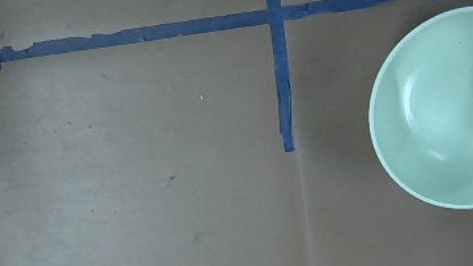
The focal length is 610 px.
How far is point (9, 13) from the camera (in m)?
0.43
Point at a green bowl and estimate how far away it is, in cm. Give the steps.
Pixel: (472, 111)
Opposite edges: (472, 7), (472, 207)
Apparent size = 207 - 7 = 200 px
Actual size ≈ 13.4 cm
Depth = focal length × actual size / apparent size = 610 × 13.4 / 200 = 40.9 cm
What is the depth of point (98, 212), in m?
0.47
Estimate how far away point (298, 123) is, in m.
0.46
